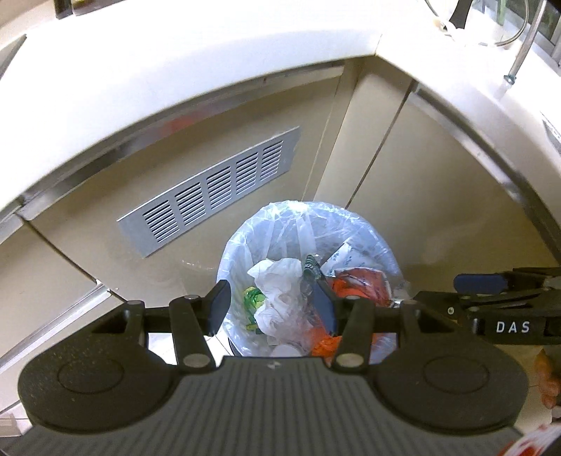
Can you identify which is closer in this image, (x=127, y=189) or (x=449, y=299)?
(x=449, y=299)

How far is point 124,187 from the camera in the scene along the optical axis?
0.630ft

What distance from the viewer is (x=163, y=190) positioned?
0.231 m

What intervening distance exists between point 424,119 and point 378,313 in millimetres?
277

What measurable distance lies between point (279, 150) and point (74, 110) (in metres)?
0.247

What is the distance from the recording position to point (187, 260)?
35.8 centimetres

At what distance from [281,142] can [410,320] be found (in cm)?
26.7

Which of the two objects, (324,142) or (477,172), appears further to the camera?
(324,142)

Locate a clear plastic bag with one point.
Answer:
(281,225)

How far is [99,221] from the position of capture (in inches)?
7.64

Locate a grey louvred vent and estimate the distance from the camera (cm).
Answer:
(217, 189), 29.2 cm

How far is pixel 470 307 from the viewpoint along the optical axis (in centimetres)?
13.3

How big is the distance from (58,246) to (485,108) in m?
0.418

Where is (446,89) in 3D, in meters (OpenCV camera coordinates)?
(0.180, -0.137, 0.203)

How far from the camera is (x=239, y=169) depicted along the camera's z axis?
29.0 centimetres

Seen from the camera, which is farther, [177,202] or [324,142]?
[324,142]

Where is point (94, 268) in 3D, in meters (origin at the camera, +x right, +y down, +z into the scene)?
(-0.189, 0.049, 0.225)

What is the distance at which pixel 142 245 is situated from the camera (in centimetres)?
26.2

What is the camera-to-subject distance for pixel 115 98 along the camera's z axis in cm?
11.5

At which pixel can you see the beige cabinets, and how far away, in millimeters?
(438, 196), 304 millimeters
